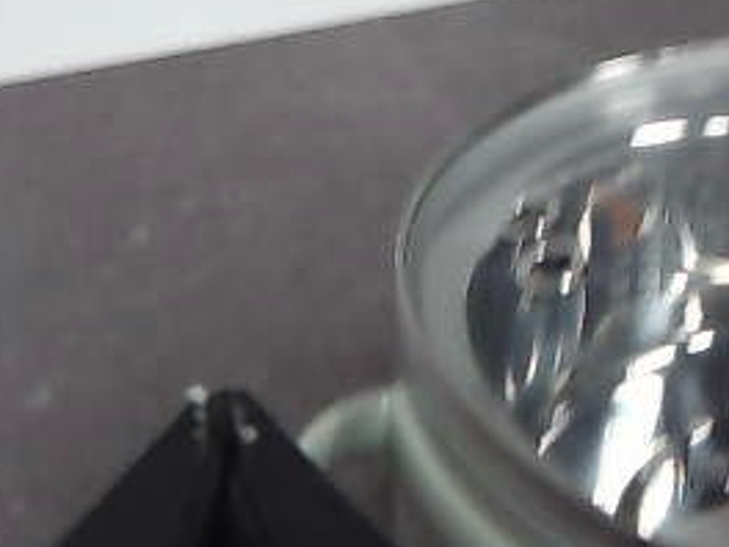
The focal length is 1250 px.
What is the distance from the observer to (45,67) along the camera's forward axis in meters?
0.781

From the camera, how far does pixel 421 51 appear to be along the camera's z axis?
2.507 feet

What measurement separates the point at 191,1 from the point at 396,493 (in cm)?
55.6

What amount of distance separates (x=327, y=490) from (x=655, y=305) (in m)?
0.283

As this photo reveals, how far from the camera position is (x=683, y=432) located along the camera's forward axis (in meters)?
0.391

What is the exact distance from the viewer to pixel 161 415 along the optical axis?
0.485 metres

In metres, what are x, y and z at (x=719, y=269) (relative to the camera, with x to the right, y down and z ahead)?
(0.103, -0.002, 0.385)

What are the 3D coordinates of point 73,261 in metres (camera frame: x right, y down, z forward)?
(-0.138, -0.005, 0.586)

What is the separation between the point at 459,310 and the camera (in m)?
0.302

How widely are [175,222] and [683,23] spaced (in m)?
0.348

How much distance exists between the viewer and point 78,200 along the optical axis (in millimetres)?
635

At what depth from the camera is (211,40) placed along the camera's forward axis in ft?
2.647

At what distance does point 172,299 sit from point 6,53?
29.8 cm

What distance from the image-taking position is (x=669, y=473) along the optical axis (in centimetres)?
39.2

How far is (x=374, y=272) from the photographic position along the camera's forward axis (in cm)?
56.2

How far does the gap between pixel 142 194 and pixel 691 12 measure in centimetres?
36.5

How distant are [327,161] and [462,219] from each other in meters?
0.324

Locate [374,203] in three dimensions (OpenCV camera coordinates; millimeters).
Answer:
(5, -34, 615)
